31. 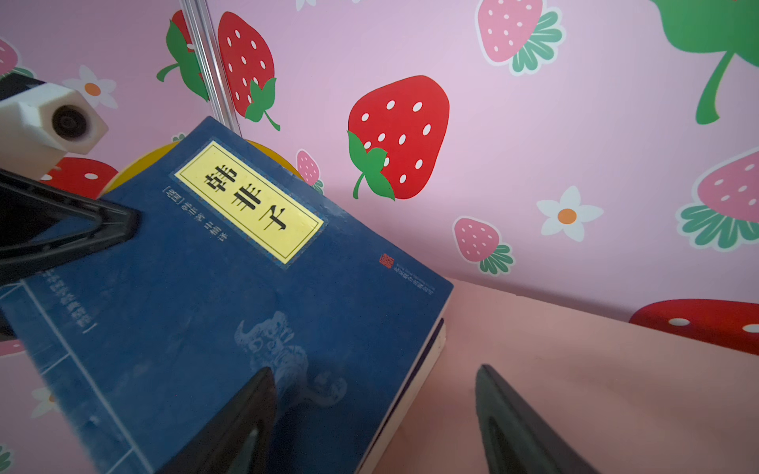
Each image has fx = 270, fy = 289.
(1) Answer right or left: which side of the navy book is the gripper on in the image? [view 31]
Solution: right
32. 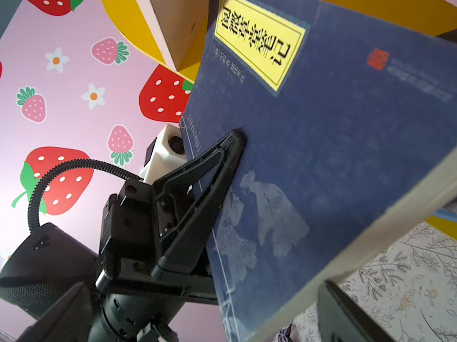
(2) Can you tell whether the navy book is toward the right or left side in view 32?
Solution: right
